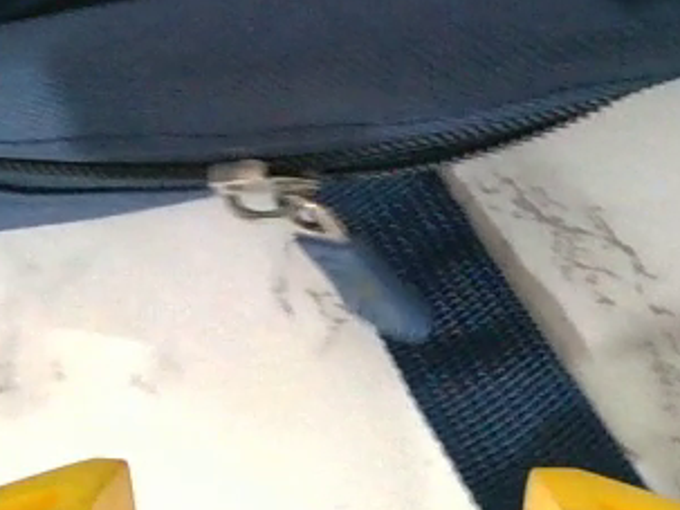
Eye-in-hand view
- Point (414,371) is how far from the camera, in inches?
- Its depth is about 5.8 inches.
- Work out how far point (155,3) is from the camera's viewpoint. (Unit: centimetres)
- Looks like 10.4 centimetres.
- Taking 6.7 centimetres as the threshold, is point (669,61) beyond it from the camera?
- Yes.
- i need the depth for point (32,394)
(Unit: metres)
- The depth is 0.175 metres.
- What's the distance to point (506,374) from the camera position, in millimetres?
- 141 millimetres from the camera.
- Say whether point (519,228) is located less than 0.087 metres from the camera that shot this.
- No.
